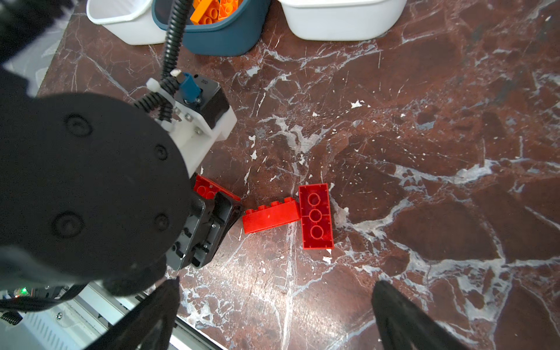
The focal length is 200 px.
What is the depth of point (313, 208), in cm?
21.6
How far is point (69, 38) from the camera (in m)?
0.470
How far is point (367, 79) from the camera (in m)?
0.243
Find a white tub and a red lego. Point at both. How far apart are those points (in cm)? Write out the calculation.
White tub: pixel (319, 19), depth ~ 23.1 cm
Red lego: pixel (313, 198), depth ~ 21.7 cm
Difference in the image plane ~ 19.5 cm
Depth difference = 23.1 - 21.7 = 1.4 cm
Total distance = sqrt(difference in the image plane**2 + depth difference**2) = sqrt(19.5**2 + 1.4**2) = 19.6 cm
